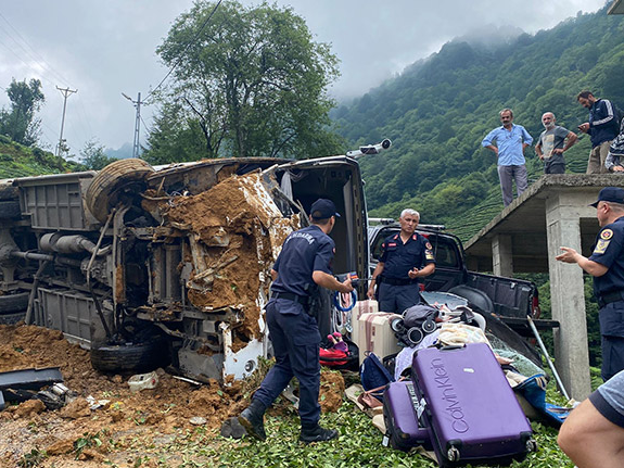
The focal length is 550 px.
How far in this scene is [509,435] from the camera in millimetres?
3373

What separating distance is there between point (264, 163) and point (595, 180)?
389 cm

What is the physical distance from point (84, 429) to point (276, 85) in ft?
87.2

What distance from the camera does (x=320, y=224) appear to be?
440 cm

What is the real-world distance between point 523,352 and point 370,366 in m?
1.99

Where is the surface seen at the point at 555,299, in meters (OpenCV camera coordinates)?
(3.02, 0.81, 7.01)

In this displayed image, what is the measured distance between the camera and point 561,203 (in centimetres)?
679

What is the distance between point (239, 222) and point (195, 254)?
1.71 feet

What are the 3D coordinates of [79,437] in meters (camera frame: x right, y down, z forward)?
(-1.68, 1.47, 3.89)

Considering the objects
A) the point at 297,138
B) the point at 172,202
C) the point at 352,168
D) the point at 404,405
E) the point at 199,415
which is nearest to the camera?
the point at 404,405

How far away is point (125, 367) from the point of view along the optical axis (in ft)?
17.6

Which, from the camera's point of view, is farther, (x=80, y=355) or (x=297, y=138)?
(x=297, y=138)

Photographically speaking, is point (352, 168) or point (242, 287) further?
point (352, 168)

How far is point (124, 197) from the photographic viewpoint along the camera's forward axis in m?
5.84

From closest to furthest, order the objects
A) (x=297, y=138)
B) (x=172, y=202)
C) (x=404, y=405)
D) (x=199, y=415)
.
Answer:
1. (x=404, y=405)
2. (x=199, y=415)
3. (x=172, y=202)
4. (x=297, y=138)

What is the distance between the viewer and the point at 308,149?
2843cm

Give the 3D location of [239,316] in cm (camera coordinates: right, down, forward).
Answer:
(-67, 75, 500)

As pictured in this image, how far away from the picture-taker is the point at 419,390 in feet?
12.4

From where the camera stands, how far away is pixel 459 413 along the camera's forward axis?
346 cm

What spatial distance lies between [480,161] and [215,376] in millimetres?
36370

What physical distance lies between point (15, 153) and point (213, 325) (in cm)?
3333

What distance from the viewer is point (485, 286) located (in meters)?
8.15
